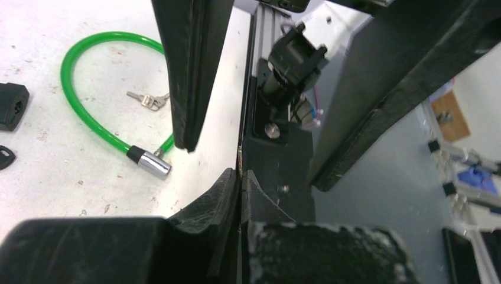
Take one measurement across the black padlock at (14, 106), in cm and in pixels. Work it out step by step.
Real span ~ 5.3 cm
Endpoints: (14, 84), (14, 128)
Span in the image = 128 - 84 = 44 px
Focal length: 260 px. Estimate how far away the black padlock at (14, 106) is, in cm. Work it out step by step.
Depth = focal length * real span / span in the image = 260 * 5.3 / 44 = 31.3 cm
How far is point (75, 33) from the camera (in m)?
0.396
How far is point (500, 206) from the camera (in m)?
0.635
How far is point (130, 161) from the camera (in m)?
0.340
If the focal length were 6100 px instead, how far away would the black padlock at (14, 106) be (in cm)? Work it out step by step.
Depth = focal length * real span / span in the image = 6100 * 5.3 / 44 = 734.8 cm
